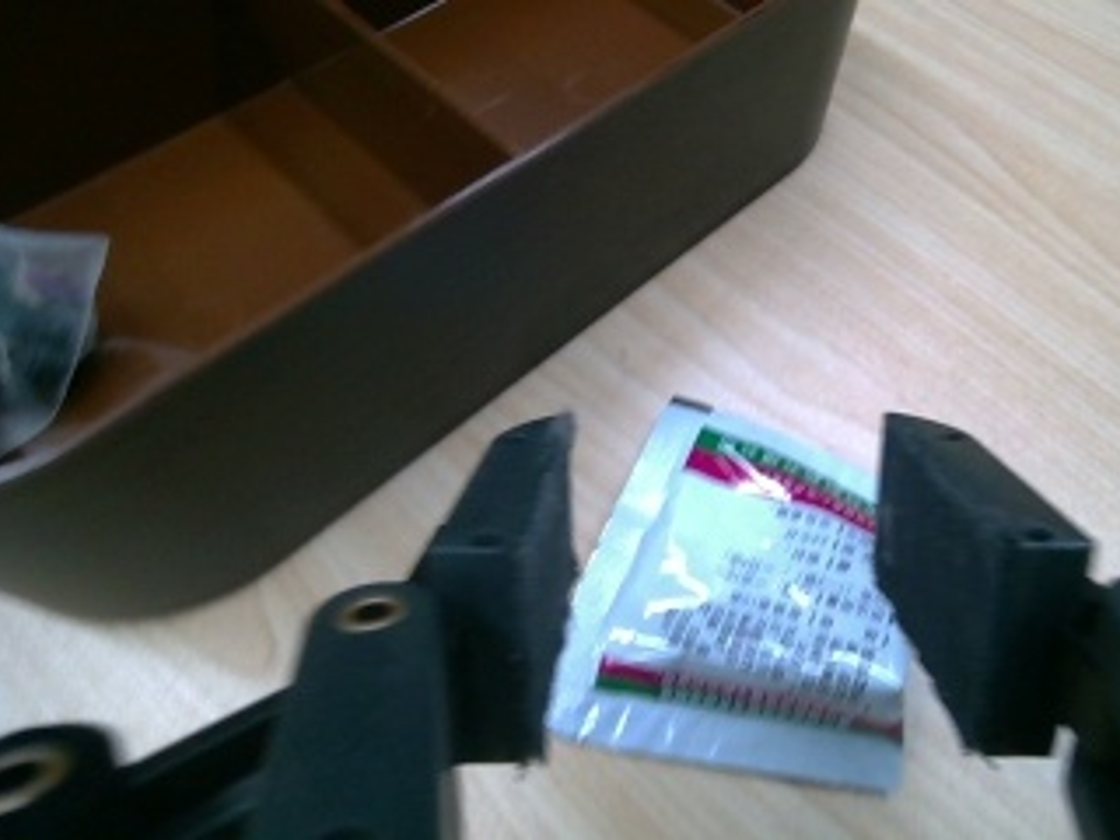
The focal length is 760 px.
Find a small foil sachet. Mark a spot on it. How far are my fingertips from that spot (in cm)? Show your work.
Where the fingertips would meet: pixel (723, 463), depth ≈ 11.2 cm
Small foil sachet: pixel (747, 596), depth ≈ 15.1 cm
Forward = object depth - fingertip depth = 15.1 - 11.2 = 3.9 cm
Right of the fingertips ≈ 0.8 cm
Down from the fingertips ≈ 2.9 cm
Total distance = √(forward² + right² + down²) = √(3.9² + 0.8² + 2.9²) = 4.9 cm
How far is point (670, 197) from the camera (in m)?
0.18
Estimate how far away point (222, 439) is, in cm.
12.6
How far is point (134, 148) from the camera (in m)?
0.20
